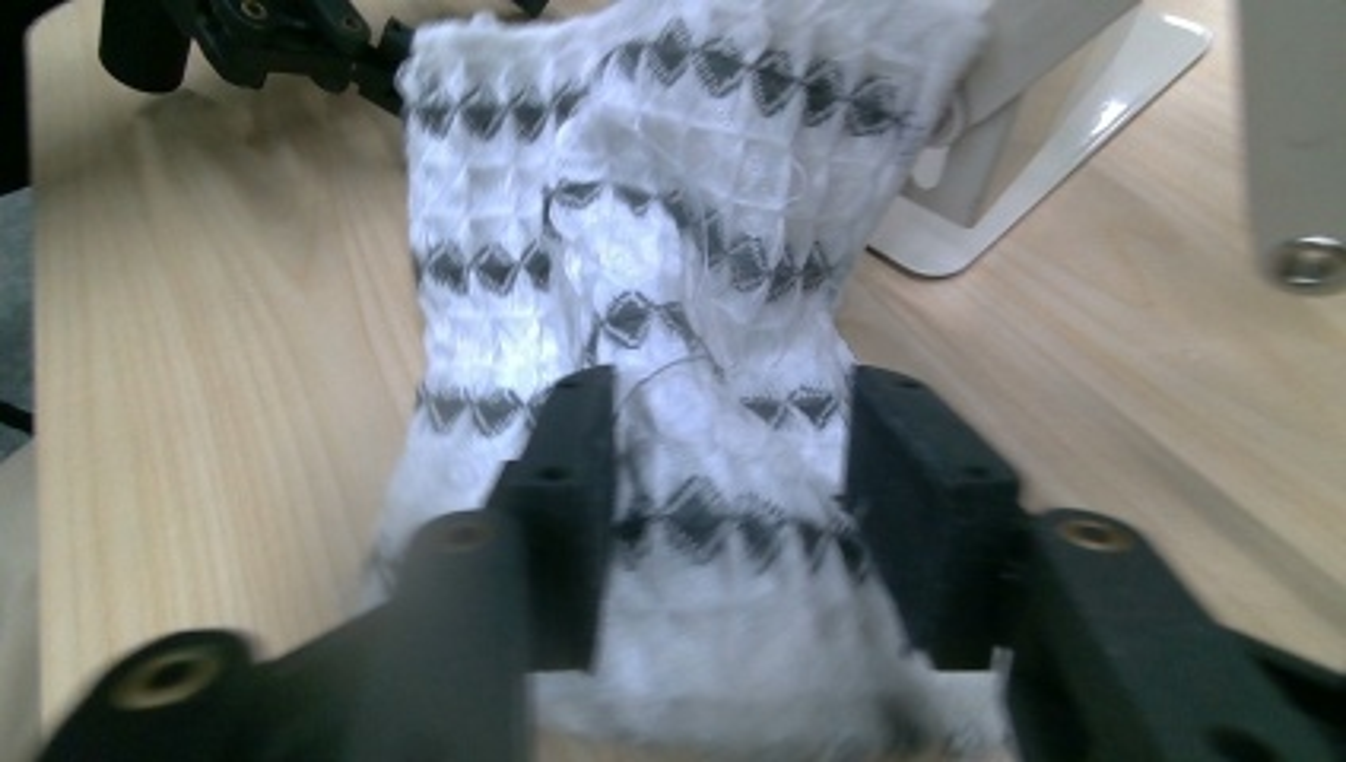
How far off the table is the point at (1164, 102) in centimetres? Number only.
0.0

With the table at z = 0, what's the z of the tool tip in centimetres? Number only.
3.4

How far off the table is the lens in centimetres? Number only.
13.1

